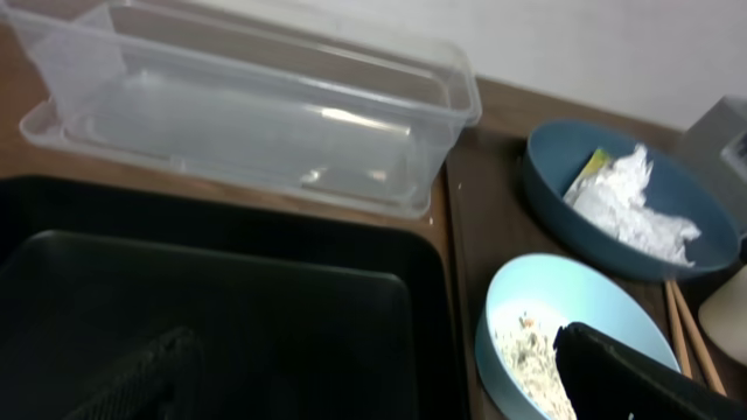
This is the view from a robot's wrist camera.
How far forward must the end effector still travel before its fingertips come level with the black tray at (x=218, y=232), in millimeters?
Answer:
146
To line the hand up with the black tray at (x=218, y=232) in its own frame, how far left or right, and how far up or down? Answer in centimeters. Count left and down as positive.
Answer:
[+10.3, +5.0]
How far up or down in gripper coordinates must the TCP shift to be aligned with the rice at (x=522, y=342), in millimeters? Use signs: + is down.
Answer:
+118
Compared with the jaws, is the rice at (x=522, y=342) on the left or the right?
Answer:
right
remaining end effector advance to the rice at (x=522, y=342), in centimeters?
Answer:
11.8
